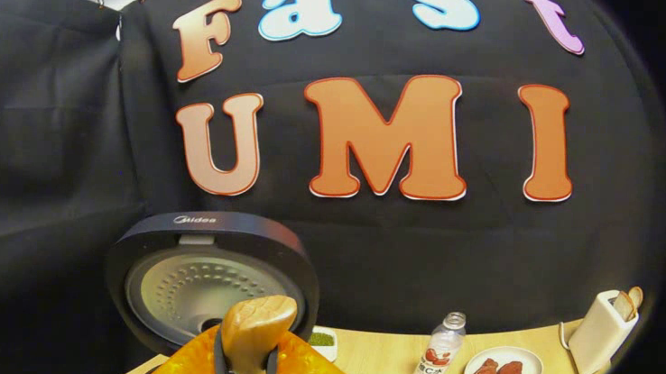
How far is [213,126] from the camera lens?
740 mm

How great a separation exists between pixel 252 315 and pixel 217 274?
0.157 metres

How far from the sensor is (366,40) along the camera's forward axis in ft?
2.072

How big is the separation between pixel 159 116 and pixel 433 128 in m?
0.820

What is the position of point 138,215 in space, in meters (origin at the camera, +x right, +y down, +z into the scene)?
(-0.668, 0.114, 0.831)

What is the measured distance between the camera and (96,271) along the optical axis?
0.607 meters

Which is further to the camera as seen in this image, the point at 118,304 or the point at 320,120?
the point at 320,120

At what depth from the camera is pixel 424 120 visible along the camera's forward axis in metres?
0.621

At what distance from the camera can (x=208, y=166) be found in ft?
2.491

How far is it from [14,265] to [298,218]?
765 millimetres

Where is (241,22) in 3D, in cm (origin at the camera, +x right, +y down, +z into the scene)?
(-22.3, -55.9, 69.2)

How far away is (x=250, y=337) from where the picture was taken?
0.310 ft

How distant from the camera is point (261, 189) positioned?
2.390 ft

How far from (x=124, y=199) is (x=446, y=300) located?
1046 mm

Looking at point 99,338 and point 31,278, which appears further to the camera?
point 99,338

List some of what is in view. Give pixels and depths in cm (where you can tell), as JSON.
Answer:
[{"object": "open rice cooker", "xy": [211, 285], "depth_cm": 24.1}, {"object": "wooden spoon", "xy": [256, 335], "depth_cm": 9.5}, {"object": "small bottle", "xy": [438, 363], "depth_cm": 39.7}, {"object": "table", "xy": [384, 370], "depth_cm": 49.0}, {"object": "chopstick holder", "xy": [601, 330]}]

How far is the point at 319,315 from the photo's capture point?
0.720 metres

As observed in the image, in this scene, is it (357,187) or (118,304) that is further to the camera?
(357,187)
